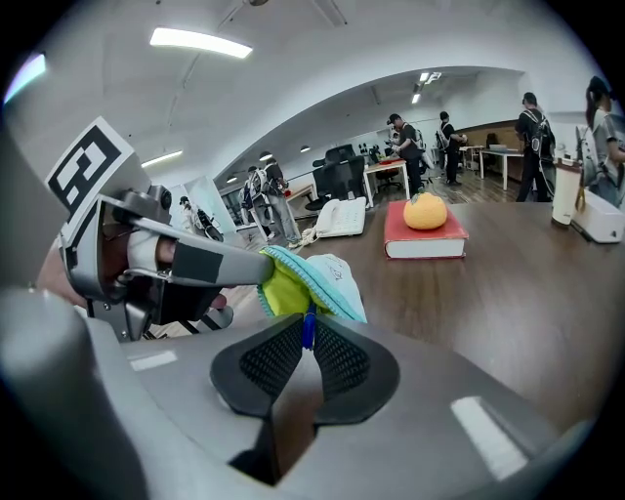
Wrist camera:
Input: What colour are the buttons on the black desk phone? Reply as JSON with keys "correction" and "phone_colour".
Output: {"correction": "The desk phone is not black; it is white, and its button colour is not clear.", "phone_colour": "white"}
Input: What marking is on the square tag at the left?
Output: It has a blocky black-and-white pattern, like a printed tracking marker.
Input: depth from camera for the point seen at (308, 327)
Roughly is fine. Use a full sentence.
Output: The photo places the point seen at (308, 327) at a depth of 0.10 metres.
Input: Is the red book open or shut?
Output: Shut, lying flat
